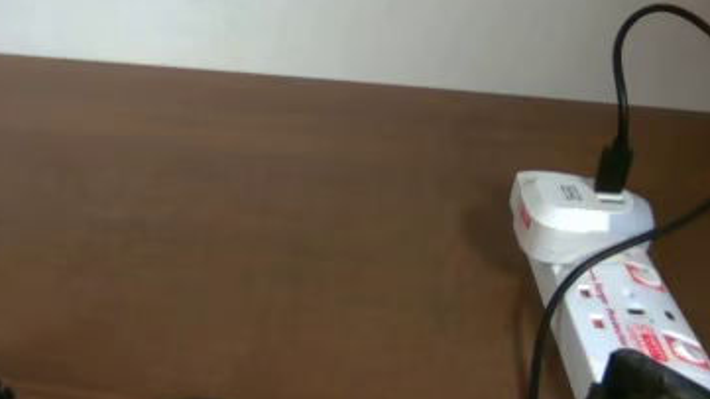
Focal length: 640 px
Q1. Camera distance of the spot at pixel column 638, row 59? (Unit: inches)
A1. approximately 24.6 in

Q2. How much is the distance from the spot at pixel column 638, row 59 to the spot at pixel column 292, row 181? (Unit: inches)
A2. approximately 14.7 in

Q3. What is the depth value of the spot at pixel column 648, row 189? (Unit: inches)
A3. approximately 20.0 in

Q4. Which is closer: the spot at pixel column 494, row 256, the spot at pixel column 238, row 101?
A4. the spot at pixel column 494, row 256

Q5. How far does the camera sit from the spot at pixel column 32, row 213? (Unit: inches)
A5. approximately 15.7 in

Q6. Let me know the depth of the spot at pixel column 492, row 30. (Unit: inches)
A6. approximately 23.7 in

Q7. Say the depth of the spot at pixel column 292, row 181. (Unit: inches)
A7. approximately 18.3 in

